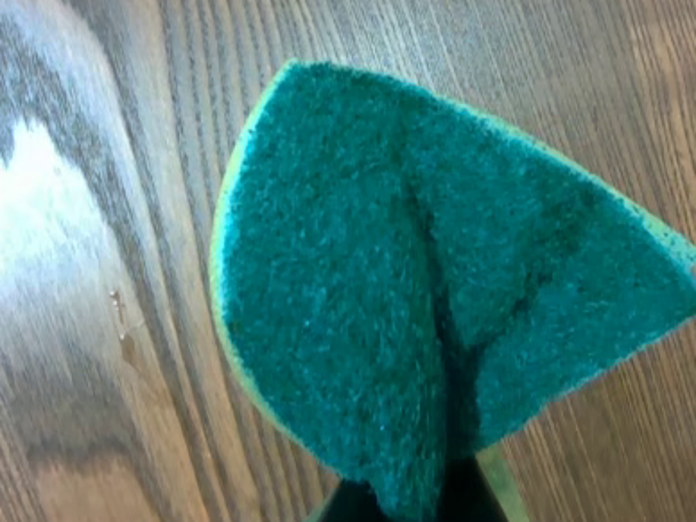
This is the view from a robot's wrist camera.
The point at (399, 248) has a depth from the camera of 3.0 in.
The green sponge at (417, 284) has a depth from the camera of 3.0 in.
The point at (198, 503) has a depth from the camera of 9.2 in.
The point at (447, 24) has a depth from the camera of 8.8 in.
